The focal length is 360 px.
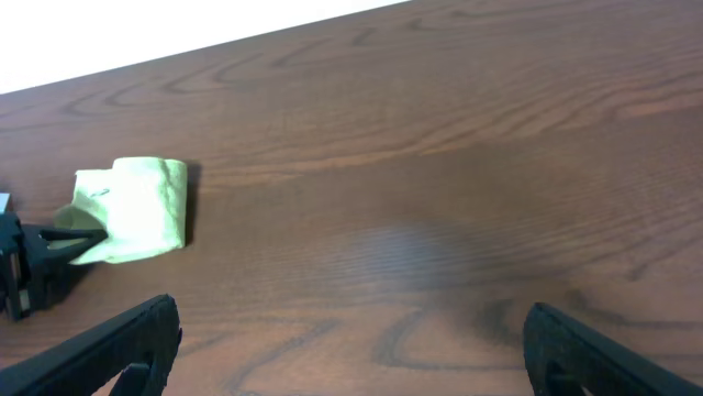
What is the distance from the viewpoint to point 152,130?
545mm

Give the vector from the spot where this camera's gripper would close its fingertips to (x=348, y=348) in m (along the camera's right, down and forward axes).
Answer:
(0.001, 0.100, 0.221)

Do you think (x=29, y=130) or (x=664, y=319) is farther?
(x=29, y=130)

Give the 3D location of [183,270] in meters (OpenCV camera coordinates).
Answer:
(-0.182, 0.082, 0.393)

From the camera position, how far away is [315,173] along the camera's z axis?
43.6cm

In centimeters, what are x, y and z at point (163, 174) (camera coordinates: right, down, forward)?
(-22.2, -2.6, 42.6)

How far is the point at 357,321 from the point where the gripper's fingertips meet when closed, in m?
0.246

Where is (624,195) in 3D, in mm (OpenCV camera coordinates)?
(271, -1, 347)

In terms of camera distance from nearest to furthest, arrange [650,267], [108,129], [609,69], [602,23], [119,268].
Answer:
1. [650,267]
2. [119,268]
3. [609,69]
4. [602,23]
5. [108,129]

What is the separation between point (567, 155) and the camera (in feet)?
1.260

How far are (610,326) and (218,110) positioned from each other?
0.540 meters

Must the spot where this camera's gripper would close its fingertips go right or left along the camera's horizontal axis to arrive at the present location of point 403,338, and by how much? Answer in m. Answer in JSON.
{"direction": "right", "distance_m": 0.049}

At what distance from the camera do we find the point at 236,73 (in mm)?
589

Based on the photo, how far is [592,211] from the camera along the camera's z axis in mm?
343

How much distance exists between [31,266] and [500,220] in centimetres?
47.0

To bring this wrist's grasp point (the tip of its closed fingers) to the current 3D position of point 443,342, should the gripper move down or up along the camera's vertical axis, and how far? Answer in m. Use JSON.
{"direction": "down", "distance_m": 0.090}

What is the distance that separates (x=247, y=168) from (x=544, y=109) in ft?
1.227

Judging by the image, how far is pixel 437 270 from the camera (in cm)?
34.1

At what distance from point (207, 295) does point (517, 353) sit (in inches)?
11.77

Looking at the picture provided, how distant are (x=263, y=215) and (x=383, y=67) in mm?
282

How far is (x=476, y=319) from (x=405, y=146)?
21.2cm

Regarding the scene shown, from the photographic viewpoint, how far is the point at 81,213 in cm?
41.6

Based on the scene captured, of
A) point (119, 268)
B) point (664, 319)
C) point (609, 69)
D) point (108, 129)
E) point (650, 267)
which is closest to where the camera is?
point (664, 319)

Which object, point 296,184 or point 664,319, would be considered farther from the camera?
point 296,184

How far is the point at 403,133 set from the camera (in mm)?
446

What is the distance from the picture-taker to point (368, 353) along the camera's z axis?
31.0 centimetres

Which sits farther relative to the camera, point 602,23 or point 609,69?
point 602,23
